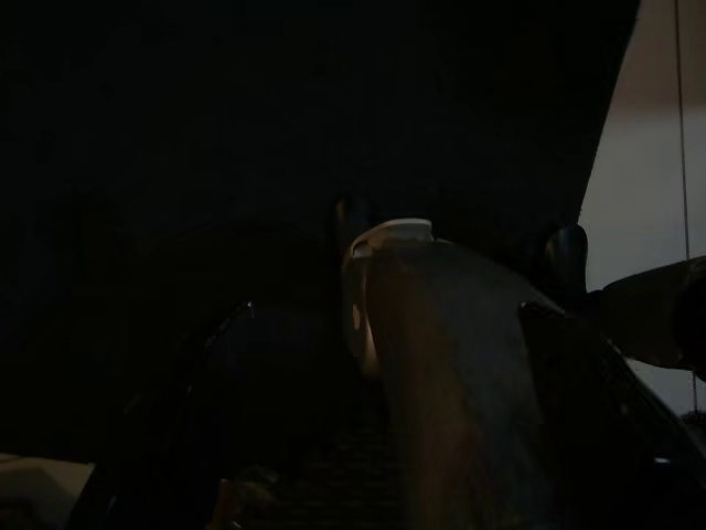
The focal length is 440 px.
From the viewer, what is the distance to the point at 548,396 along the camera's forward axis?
3.45 inches

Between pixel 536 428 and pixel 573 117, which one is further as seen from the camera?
pixel 573 117

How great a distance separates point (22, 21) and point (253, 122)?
0.310 metres

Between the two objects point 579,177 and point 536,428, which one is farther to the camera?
point 579,177

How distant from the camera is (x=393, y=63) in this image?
1.881 feet

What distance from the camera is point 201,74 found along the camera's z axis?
562 millimetres

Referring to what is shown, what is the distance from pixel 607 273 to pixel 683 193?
0.161 metres

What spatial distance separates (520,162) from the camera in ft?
1.990

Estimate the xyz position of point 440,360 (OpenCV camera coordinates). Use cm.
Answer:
(2.6, 2.9, 13.2)

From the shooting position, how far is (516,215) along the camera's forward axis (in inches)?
24.28

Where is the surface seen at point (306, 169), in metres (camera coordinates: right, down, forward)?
(-0.065, -0.129, 0.585)

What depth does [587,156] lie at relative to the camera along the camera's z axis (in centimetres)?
61.6

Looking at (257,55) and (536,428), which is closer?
(536,428)

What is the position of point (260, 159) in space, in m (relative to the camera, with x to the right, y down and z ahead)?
(-0.125, -0.141, 0.581)

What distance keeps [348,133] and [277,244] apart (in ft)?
0.580

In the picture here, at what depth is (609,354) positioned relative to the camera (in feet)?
0.256

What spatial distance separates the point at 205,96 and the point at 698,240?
0.743 metres

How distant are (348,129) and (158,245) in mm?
300

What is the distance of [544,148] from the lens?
60.7 cm

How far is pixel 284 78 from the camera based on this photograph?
568mm
